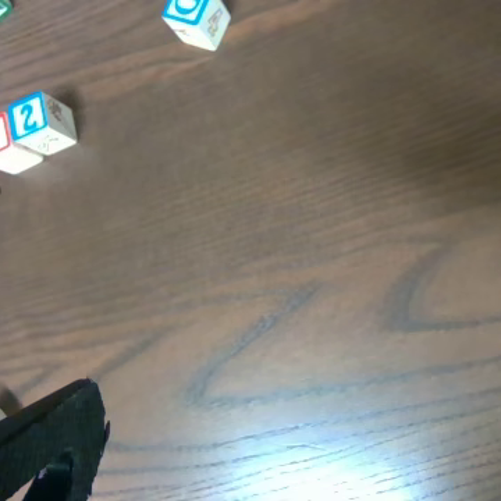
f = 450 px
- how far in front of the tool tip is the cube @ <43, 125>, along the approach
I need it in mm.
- Approx. 242 millimetres.
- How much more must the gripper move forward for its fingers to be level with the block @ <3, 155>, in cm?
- Approx. 24.3 centimetres.
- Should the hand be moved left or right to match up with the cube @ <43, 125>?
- Left.
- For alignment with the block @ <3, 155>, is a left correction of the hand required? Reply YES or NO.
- YES.
